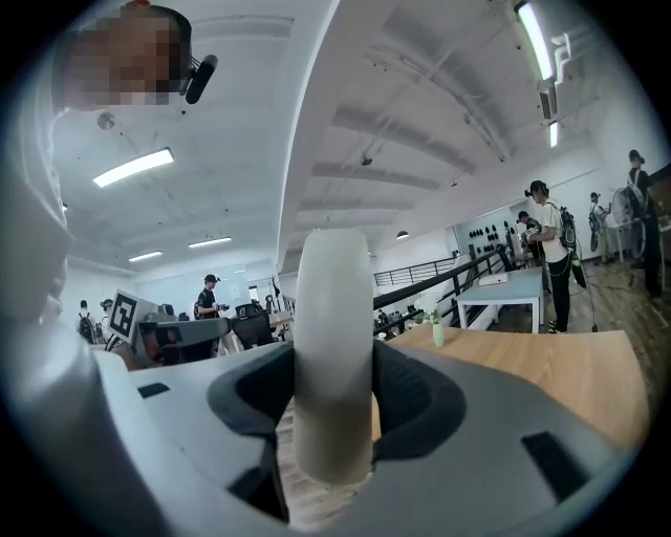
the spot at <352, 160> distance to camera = 3.2 m
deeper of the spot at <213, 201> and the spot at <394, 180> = the spot at <394, 180>
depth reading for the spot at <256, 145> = 2.2 m
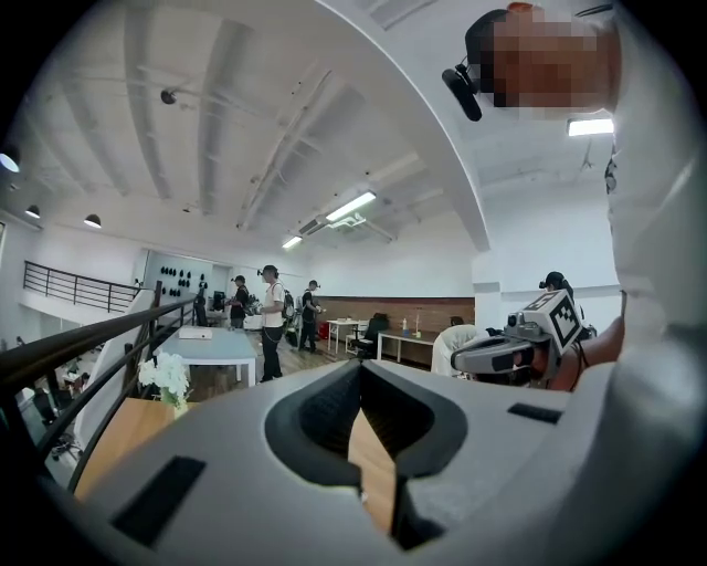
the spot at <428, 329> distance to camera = 3.1 m
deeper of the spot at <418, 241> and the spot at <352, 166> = the spot at <418, 241>
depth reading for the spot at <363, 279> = 4.3 m
